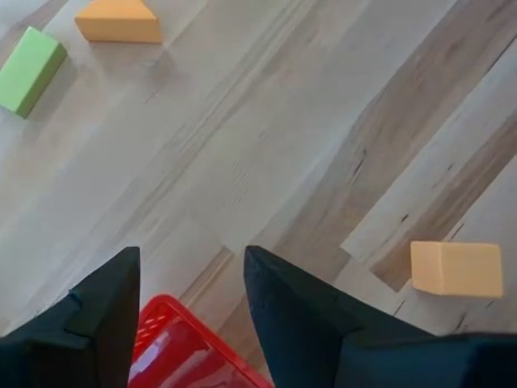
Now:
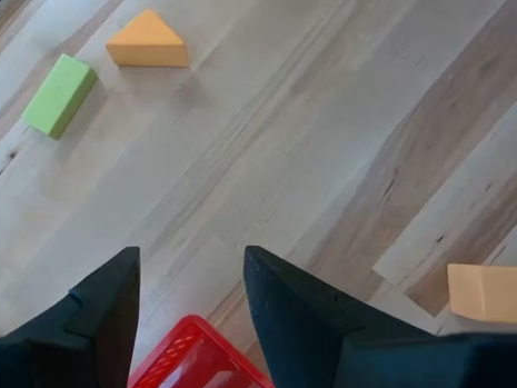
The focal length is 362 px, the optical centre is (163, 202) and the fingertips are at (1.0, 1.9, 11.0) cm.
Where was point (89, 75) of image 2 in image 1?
[58, 50]
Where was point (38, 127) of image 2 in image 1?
[4, 104]
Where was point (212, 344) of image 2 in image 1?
[185, 324]
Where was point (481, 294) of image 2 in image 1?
[441, 269]
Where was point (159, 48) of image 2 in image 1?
[131, 23]
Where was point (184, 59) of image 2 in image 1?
[156, 35]
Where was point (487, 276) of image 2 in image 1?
[447, 252]
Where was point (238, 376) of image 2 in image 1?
[212, 356]
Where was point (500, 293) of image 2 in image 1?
[458, 268]
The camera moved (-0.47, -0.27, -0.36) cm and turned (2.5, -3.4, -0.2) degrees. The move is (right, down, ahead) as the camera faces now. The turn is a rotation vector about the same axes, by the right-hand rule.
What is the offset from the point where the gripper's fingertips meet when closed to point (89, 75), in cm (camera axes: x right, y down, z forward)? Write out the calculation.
Same point in image 1: (58, 50)
Lens distortion: small
With the camera's turn undone = (58, 50) rotated by (-2.5, 3.4, 0.2) degrees = (83, 70)
Parallax in x = 83 - 89 = -6 px, too small to triangulate
Depth ≈ 27.8 cm
Right of the camera = (x - centre x) × depth / focal length = (89 - 163) × 27.8 / 362 = -5.7 cm
Down from the camera = (y - centre y) × depth / focal length = (75 - 202) × 27.8 / 362 = -9.8 cm
From the fingertips = (right, down, depth) - fingertips = (-5.7, -9.8, 27.8) - (1.0, 1.9, 11.0) = (-6.7, -11.7, 16.8) cm
Between the fingers? no
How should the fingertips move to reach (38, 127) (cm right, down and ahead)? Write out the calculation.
Same point in image 1: (4, 104)
Lens distortion: small
With the camera's turn undone = (4, 104) rotated by (-2.5, 3.4, 0.2) degrees = (31, 122)
Parallax in x = 31 - 38 = -7 px, too small to triangulate
Depth ≈ 27.8 cm
Right of the camera = (x - centre x) × depth / focal length = (38 - 163) × 27.8 / 362 = -9.6 cm
Down from the camera = (y - centre y) × depth / focal length = (127 - 202) × 27.8 / 362 = -5.8 cm
From the fingertips = (right, down, depth) - fingertips = (-9.6, -5.8, 27.8) - (1.0, 1.9, 11.0) = (-10.6, -7.7, 16.8) cm
Between the fingers? no
